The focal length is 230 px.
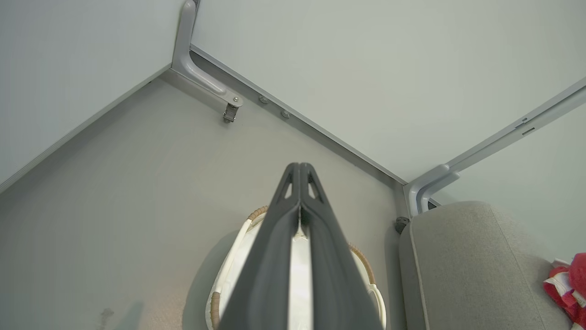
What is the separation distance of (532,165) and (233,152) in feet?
3.266

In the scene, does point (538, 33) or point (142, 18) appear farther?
point (538, 33)

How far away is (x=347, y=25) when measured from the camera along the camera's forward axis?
561mm

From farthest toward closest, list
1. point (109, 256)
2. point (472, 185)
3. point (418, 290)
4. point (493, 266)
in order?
point (472, 185) → point (418, 290) → point (493, 266) → point (109, 256)

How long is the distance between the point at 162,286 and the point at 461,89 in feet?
2.789

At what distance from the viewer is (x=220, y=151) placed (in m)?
0.612

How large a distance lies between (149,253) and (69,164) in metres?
0.235

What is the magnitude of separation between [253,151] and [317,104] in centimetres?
25.6

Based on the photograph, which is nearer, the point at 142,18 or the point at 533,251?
the point at 142,18

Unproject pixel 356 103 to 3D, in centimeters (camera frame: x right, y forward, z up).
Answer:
(19.7, 70.3, 16.8)

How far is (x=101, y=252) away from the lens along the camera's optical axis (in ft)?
1.222

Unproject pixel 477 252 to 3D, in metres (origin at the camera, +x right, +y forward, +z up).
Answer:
(0.414, 0.491, -0.216)

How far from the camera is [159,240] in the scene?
1.400ft

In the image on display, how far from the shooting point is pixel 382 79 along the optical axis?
2.095ft

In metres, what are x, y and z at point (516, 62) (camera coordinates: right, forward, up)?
(0.565, 0.542, 0.242)

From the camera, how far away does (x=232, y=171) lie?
0.596 m

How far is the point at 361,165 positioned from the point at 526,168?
1.834 feet

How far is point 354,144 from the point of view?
0.815 metres

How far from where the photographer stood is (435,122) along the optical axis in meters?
0.698

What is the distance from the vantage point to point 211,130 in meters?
0.634

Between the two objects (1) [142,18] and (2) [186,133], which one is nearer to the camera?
(1) [142,18]

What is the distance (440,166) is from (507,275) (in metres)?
0.434

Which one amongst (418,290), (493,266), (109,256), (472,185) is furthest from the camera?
(472,185)
